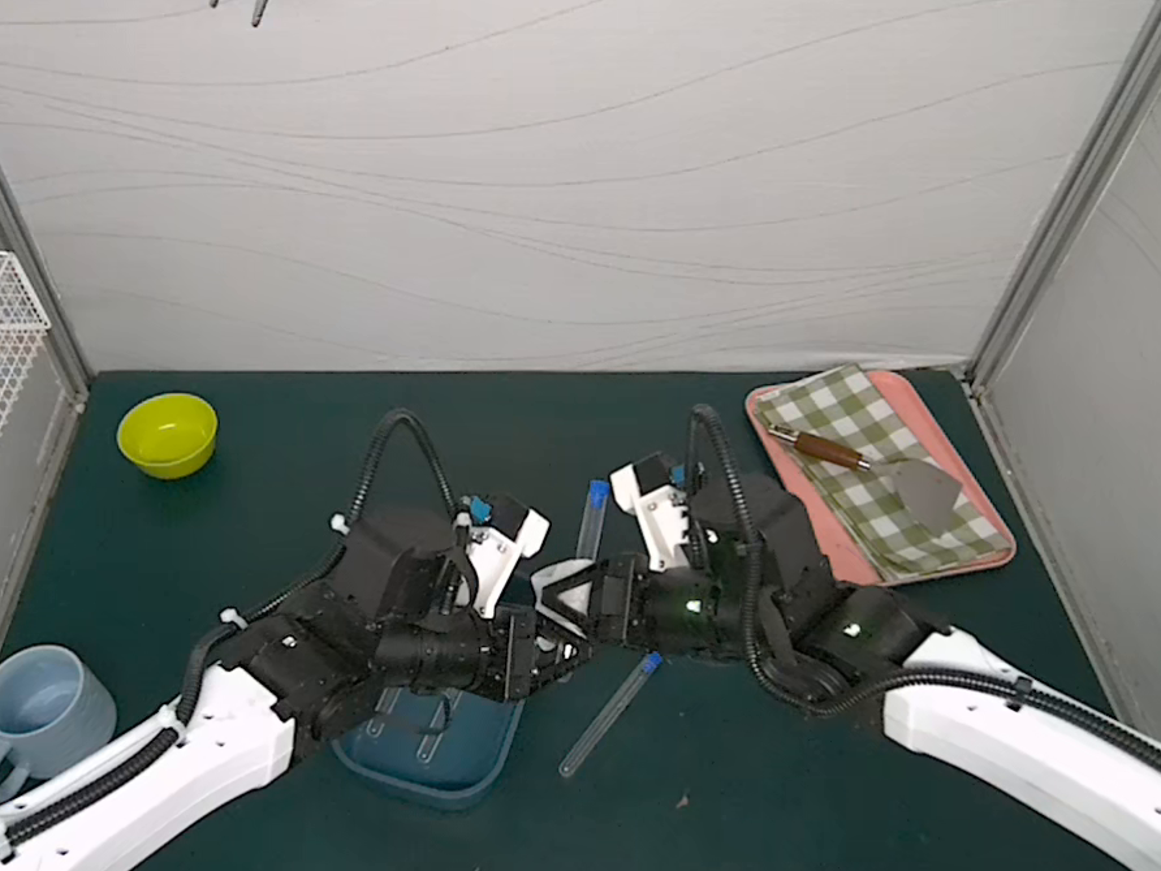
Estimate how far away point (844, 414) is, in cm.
118.9
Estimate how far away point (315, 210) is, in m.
1.08
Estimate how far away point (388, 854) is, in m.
0.86
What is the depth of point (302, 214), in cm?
108.5
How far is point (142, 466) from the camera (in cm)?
111.2
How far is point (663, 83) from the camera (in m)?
0.97
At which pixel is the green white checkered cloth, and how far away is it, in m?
(844, 406), 1.194 m
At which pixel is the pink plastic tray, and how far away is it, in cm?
(900, 397), 120.9 cm
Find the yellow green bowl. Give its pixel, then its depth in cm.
(168, 436), 113.9 cm
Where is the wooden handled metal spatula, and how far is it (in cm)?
(923, 490), 110.3 cm
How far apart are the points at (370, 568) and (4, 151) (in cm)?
73.5
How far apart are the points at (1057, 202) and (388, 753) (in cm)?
94.4
